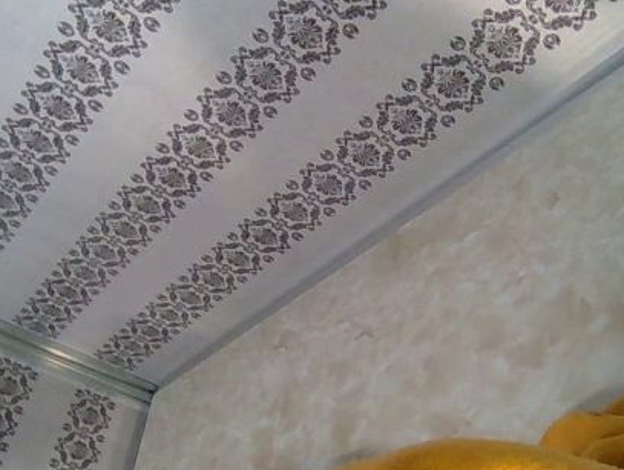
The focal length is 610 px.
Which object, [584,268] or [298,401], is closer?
[584,268]

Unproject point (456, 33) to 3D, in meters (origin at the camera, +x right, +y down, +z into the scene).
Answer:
(0.127, -0.176, 0.540)

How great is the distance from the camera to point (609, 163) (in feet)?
1.524

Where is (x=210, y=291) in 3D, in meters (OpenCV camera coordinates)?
(-0.139, 0.079, 0.841)

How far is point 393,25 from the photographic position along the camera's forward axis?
0.543 metres

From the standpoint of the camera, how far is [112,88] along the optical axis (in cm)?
62.2

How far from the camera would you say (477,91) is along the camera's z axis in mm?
579

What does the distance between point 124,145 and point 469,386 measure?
0.444 metres

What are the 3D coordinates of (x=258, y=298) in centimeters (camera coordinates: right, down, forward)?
(-7.4, 9.0, 84.5)

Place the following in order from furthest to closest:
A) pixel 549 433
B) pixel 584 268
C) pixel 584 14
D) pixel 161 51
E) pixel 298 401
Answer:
pixel 298 401 > pixel 161 51 > pixel 584 14 > pixel 584 268 > pixel 549 433

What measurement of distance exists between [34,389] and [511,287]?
782mm

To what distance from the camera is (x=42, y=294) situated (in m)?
0.881

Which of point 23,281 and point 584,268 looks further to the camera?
point 23,281

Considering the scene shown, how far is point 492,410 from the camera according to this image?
43.0cm

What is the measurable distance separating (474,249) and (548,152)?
10.5 cm

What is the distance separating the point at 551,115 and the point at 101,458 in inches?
32.70

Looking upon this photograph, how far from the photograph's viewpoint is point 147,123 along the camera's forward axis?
2.128 feet

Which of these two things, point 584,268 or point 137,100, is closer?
point 584,268

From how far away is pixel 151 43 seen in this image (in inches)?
22.89

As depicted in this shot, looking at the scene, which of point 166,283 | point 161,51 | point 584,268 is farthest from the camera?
point 166,283

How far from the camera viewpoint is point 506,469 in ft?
0.283

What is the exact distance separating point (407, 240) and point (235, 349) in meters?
0.323

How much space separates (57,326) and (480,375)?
71.1 centimetres
